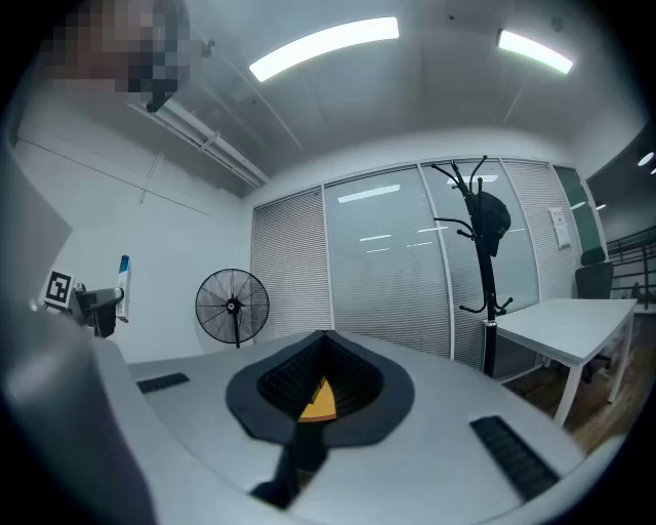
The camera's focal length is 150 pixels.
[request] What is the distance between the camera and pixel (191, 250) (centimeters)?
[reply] About 139.1 centimeters from the camera.
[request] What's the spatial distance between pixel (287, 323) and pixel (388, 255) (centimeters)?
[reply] Somewhere around 128.5 centimeters.
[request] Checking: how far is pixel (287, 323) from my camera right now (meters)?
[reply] I'd estimate 1.614 meters.
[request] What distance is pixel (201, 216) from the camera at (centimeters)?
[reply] The depth is 154.5 centimeters.
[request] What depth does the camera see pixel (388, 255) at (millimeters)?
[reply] I'd say 1374 millimeters.
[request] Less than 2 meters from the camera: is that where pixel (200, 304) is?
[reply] Yes.
